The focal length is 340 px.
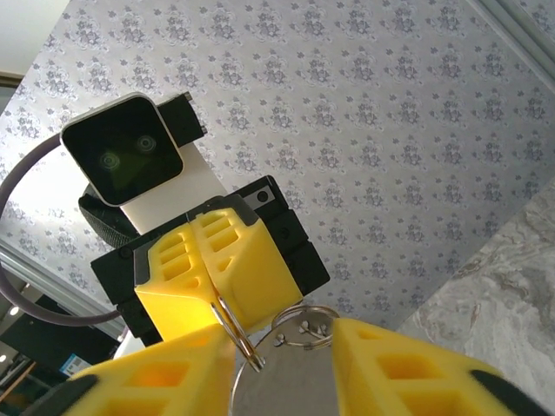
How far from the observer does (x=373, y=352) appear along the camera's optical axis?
2.82 inches

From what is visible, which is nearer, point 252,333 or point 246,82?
point 252,333

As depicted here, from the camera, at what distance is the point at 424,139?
0.70 meters

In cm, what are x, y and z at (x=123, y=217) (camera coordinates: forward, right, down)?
(23.2, -10.6, 0.7)

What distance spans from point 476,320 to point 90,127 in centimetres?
66.5

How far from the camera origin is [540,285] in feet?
1.77

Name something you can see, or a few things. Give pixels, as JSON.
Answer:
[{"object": "small ring", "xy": [304, 328]}]

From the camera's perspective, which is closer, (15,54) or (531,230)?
(531,230)

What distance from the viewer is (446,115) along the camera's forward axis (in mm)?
692

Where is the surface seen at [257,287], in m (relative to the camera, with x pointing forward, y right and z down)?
(0.108, -0.007, 0.026)

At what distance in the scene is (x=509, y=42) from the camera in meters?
0.65

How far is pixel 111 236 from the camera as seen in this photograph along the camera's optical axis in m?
0.25

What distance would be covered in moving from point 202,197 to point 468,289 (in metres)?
0.65

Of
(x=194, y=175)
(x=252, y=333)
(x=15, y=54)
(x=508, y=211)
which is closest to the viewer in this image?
(x=252, y=333)

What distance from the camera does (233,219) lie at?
0.442 feet

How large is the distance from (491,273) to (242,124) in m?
0.56

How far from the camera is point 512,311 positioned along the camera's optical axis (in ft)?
1.80

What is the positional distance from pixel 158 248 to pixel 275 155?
589 millimetres
